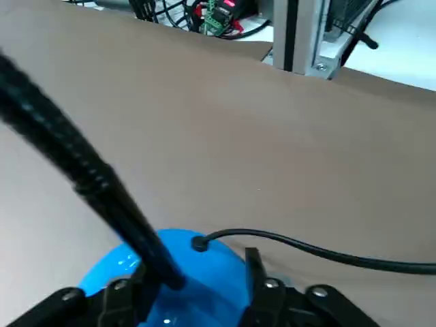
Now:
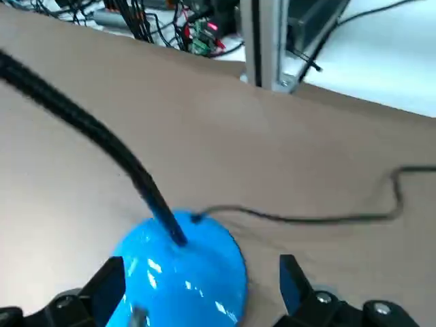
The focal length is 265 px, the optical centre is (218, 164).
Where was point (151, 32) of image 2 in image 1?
[157, 12]
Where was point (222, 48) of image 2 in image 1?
[239, 30]
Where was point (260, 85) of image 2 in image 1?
[290, 69]
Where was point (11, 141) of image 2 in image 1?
out of view
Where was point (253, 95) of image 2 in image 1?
[280, 82]
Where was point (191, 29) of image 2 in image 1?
[203, 9]
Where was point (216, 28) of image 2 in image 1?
[233, 5]
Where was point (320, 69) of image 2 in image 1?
[374, 45]
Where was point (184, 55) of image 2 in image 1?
[194, 35]
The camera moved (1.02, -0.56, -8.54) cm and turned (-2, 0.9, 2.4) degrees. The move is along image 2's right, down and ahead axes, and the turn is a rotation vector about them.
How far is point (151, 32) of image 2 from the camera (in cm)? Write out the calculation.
Same point in image 1: (157, 12)
Lens distortion: small
With the camera's turn undone = (157, 12) rotated by (2, -0.9, -2.4) degrees = (145, 2)
Disparity in y = 2 - 32 = -30 px
Pixels from centre = 2 - 164 = -162 px
Depth = (focal length · move down - pixels from centre · move ahead) / disparity = (265 · (-0.56) - (-162) · (-8.54)) / (-30) = (-148.4 - 1383.48) / (-30) = -1531.88 / (-30) = 51.1 cm
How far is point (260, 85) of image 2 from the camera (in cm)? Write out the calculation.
Same point in image 1: (290, 69)
Lens distortion: small
With the camera's turn undone = (290, 69) rotated by (2, -0.9, -2.4) degrees = (282, 56)
Disparity in y = 56 - 85 = -29 px
Pixels from centre = 56 - 164 = -108 px
Depth = (focal length · move down - pixels from centre · move ahead) / disparity = (265 · (-0.56) - (-108) · (-8.54)) / (-29) = (-148.4 - 922.32) / (-29) = -1070.72 / (-29) = 36.9 cm
